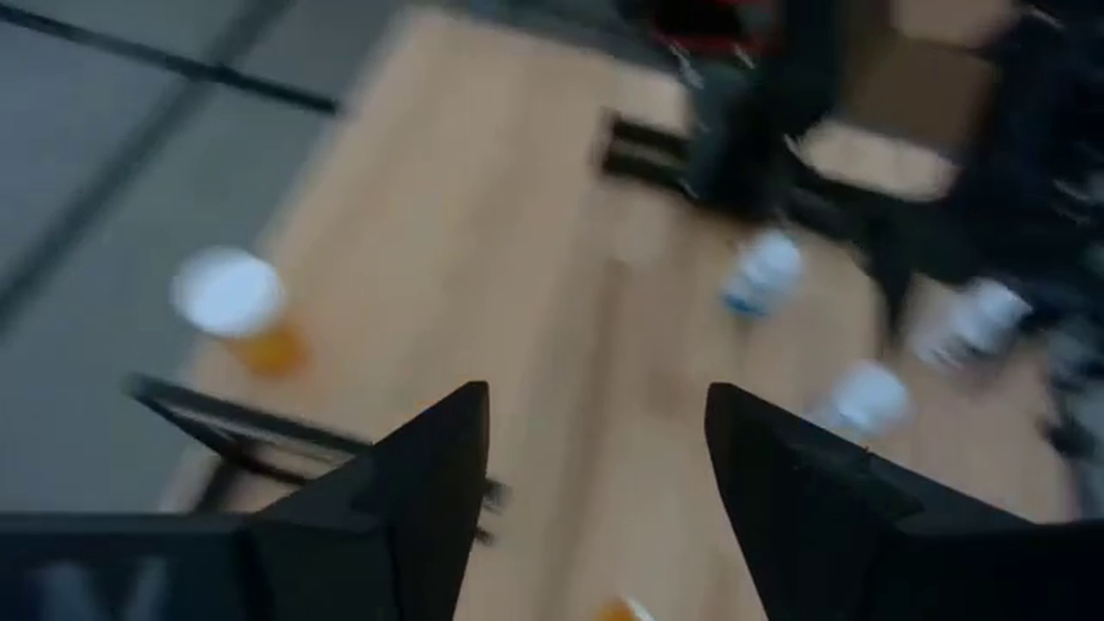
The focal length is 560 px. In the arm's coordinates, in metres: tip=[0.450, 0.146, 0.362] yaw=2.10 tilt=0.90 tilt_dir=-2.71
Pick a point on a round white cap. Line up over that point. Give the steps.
Round white cap: pixel (228, 290)
Going straight down, the gripper lands at: (513, 589)
Error right in the image ≈ -0.158 m
Error up in the image ≈ 0.114 m
Image right, in the arm's axes = (cos(yaw), sin(yaw)) = (cos(2.10), sin(2.10)) = (-0.505, 0.863)
Image up, in the arm's axes = (-sin(yaw), cos(yaw)) = (-0.863, -0.505)
Move = error right × image right + error up × image up = -0.158 × (-0.505, 0.863) + 0.114 × (-0.863, -0.505) = (-0.019, -0.194) m
Target = tip + move = (0.450, 0.146) + (-0.019, -0.194) = (0.431, -0.048) m
Length of the move = √((-0.019)² + (-0.194)²) = 0.195 m
Lined up to begin with (within 0.02 m)? 0.195 ≥ 0.02, so no
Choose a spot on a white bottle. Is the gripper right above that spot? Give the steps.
White bottle: pixel (765, 278)
Going straight down, the gripper lands at: (513, 589)
Error right in the image ≈ 0.217 m
Error up in the image ≈ 0.254 m
Image right, in the arm's axes = (cos(yaw), sin(yaw)) = (cos(2.10), sin(2.10)) = (-0.505, 0.863)
Image up, in the arm's axes = (-sin(yaw), cos(yaw)) = (-0.863, -0.505)
Move = error right × image right + error up × image up = 0.217 × (-0.505, 0.863) + 0.254 × (-0.863, -0.505) = (-0.329, 0.059) m
Target = tip + move = (0.450, 0.146) + (-0.329, 0.059) = (0.121, 0.205) m
Length of the move = √((-0.329)² + 0.059²) = 0.334 m
Lined up (within 0.02 m)? 0.334 ≥ 0.02, so no
